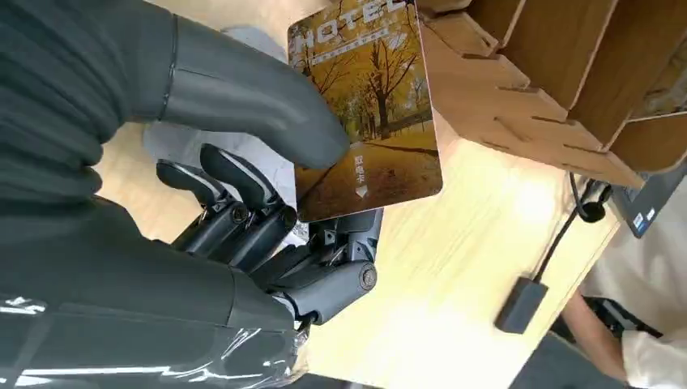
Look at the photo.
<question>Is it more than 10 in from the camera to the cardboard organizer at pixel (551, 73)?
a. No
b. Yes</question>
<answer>a. No</answer>
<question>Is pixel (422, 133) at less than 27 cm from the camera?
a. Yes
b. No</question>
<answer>a. Yes</answer>
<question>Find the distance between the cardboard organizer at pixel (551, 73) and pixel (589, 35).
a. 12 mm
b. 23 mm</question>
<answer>b. 23 mm</answer>
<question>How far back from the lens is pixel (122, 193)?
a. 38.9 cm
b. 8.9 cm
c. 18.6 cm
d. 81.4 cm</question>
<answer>c. 18.6 cm</answer>
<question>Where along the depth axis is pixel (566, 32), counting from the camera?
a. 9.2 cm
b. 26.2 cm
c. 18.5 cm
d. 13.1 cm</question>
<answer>c. 18.5 cm</answer>
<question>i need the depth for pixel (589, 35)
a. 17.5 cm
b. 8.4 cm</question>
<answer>a. 17.5 cm</answer>
